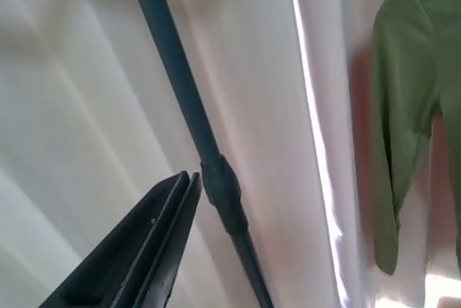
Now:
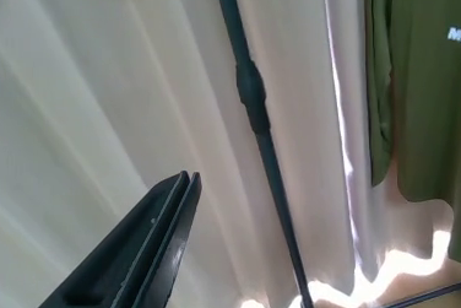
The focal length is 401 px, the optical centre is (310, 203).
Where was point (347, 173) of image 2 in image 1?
[334, 237]
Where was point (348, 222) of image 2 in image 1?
[334, 280]
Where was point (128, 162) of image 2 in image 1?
[73, 255]
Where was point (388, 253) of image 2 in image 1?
[377, 302]
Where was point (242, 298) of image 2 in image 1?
out of view
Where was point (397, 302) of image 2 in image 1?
out of view
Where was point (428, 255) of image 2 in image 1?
[421, 304]
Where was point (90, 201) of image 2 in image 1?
[30, 295]
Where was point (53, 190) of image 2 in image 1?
out of view
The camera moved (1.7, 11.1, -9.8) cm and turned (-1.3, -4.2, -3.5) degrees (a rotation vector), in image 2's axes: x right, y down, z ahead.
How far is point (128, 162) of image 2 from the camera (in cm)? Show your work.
In image 1: (73, 255)
Lens distortion: small
Without the rotation = (73, 255) rotated by (1.3, 4.2, 3.5) degrees = (109, 231)
Shift in y = 231 − 162 = 69 px
Pixels from centre = 231 − 203 = 28 px
Depth = (focal length × move down − pixels from centre × move ahead) ÷ shift = (401 × 11.1 − 28 × (-9.8)) ÷ 69 = (4451.1 − (-274.4)) ÷ 69 = 4725.5 ÷ 69 = 68.5 cm
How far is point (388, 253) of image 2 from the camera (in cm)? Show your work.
In image 1: (377, 302)
Lens distortion: small
Without the rotation = (377, 302) rotated by (1.3, 4.2, 3.5) degrees = (401, 299)
Shift in y = 299 − 253 = 46 px
Pixels from centre = 299 − 203 = 96 px
Depth = (focal length × move down − pixels from centre × move ahead) ÷ shift = (401 × 11.1 − 96 × (-9.8)) ÷ 46 = (4451.1 − (-940.8)) ÷ 46 = 5391.9 ÷ 46 = 117.2 cm
